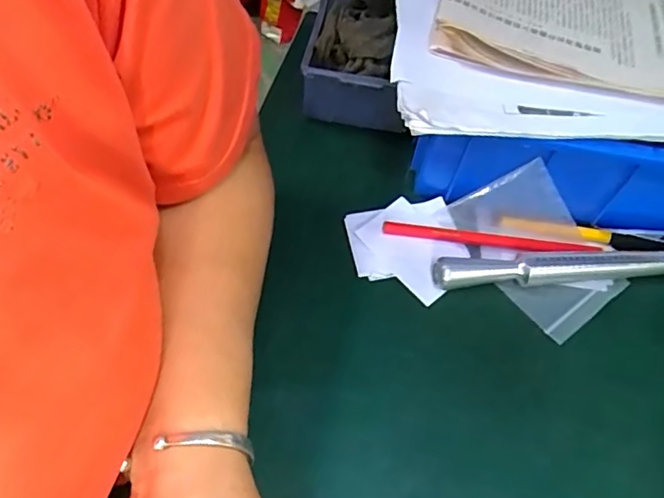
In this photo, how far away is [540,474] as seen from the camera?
0.302m

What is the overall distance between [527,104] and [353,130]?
0.508 ft

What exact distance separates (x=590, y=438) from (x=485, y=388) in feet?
0.219

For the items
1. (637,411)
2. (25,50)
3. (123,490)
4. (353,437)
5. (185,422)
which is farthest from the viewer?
(637,411)

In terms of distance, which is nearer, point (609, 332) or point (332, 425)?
point (332, 425)

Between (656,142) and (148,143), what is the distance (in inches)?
11.92

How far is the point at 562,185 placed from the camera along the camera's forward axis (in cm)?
37.4

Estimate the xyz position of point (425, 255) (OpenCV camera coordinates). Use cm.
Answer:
(6.6, 0.5, 37.6)

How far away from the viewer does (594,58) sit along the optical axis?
0.357 m

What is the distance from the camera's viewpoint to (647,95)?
34.4 cm

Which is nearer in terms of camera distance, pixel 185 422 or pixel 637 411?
pixel 185 422

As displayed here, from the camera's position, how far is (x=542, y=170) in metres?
0.360

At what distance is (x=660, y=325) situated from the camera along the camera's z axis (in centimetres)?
36.7

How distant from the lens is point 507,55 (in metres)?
0.351

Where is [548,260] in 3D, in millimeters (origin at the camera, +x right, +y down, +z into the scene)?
(147, 8, 360)

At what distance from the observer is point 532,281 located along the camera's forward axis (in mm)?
366

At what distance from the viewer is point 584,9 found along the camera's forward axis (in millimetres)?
379

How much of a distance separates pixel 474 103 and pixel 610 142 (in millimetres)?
86

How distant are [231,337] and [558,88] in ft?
0.877

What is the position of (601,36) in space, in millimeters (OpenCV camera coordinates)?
(182, -143, 360)

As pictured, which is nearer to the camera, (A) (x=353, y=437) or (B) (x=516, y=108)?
(A) (x=353, y=437)

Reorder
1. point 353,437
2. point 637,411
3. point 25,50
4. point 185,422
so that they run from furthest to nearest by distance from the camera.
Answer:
point 637,411, point 353,437, point 185,422, point 25,50

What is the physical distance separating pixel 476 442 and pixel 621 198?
199 millimetres
